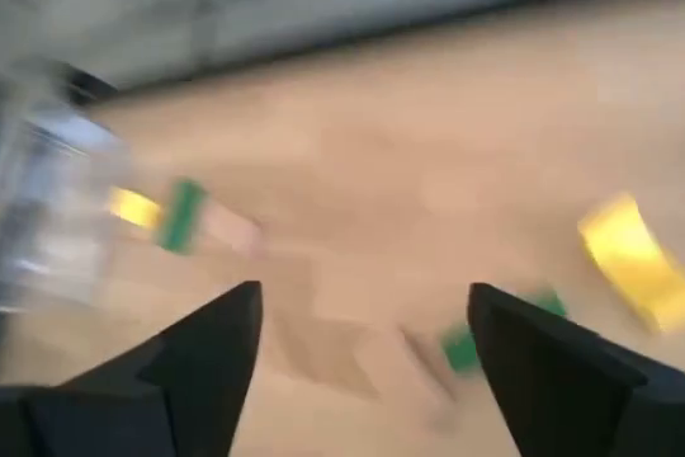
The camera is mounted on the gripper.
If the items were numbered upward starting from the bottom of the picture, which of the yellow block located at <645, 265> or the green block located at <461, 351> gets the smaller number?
the green block
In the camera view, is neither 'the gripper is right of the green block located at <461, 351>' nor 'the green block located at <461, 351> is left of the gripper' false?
no
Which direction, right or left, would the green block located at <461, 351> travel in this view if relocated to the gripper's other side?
left
